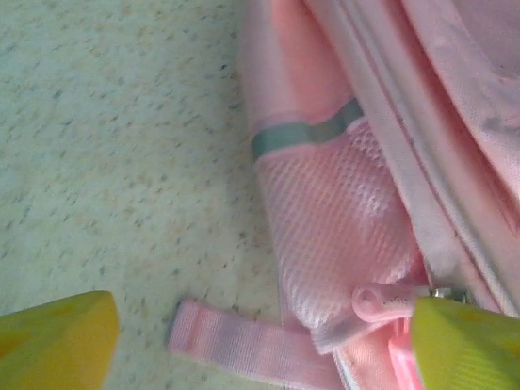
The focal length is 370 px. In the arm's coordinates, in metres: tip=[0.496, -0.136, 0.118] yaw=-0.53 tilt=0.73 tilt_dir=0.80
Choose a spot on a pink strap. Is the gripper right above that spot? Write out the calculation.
Pink strap: at (239, 336)
Where the gripper would land: (222, 290)
Error right in the picture ≈ 0.010 m
Error up in the picture ≈ -0.022 m
Picture right, in the arm's axes = (cos(yaw), sin(yaw)) = (cos(-0.53), sin(-0.53)) = (0.863, -0.506)
Picture up, in the arm's axes = (-sin(yaw), cos(yaw)) = (0.506, 0.863)
Move = error right × picture right + error up × picture up = 0.010 × (0.863, -0.506) + (-0.022) × (0.506, 0.863) = (-0.003, -0.024) m
New position = tip + move = (0.496, -0.136) + (-0.003, -0.024) = (0.493, -0.160) m
Length of the move = √((-0.003)² + (-0.024)²) = 0.024 m
Lined up (within 0.02 m)? 0.024 ≥ 0.02, so no
